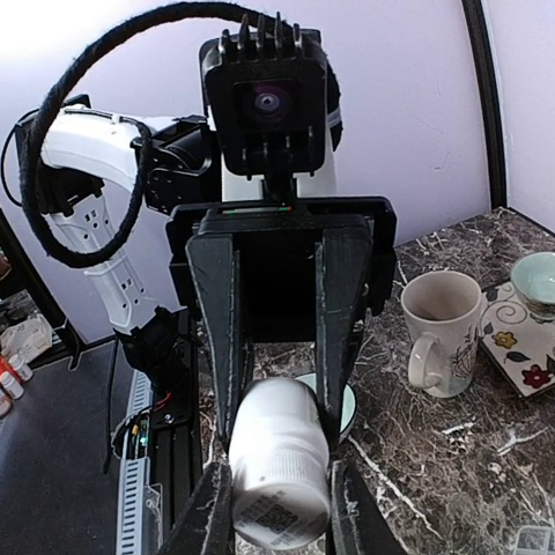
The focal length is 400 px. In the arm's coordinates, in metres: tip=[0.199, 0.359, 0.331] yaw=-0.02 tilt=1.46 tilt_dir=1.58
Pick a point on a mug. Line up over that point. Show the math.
Mug: at (443, 305)
Spot straight below the gripper: (281, 479)
Gap right in the image ~ 0.142 m
Gap up in the image ~ 0.309 m
Image right, in the arm's axes = (cos(yaw), sin(yaw)) = (cos(-0.02), sin(-0.02)) = (1.000, -0.020)
Image up, in the arm's axes = (-sin(yaw), cos(yaw)) = (0.020, 1.000)
Move = gap right * image right + gap up * image up = 0.142 * (1.000, -0.020) + 0.309 * (0.020, 1.000) = (0.148, 0.306) m
New position = tip + move = (0.199, 0.359) + (0.148, 0.306) = (0.347, 0.665) m
Distance to move = sqrt(0.148**2 + 0.306**2) = 0.340 m
Lined up before moving (within 0.02 m)? 0.340 >= 0.02, so no
